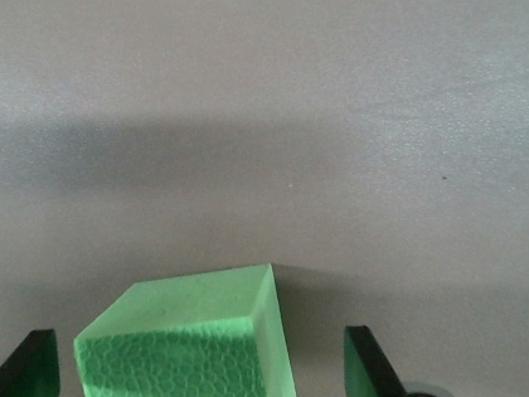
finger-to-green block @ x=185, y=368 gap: 1.7 cm
